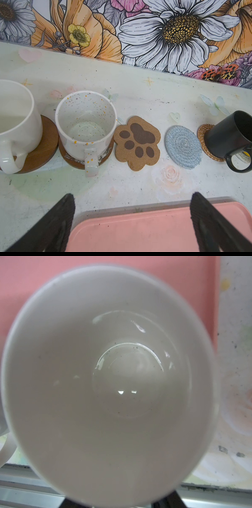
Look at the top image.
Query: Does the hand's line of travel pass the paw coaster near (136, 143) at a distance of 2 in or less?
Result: no
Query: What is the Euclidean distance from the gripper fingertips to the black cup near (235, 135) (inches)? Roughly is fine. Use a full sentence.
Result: Measured from the fingertips, the black cup near (235, 135) is 12 in away.
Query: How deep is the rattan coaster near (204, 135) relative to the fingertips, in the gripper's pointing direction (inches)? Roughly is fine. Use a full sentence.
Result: The axial distance from the jaws to the rattan coaster near (204, 135) is 11 in.
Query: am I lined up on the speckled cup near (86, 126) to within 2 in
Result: no
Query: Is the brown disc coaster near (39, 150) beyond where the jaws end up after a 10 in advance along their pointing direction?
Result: no
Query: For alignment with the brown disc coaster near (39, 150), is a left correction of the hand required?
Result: yes
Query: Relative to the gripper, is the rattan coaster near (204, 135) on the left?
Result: no
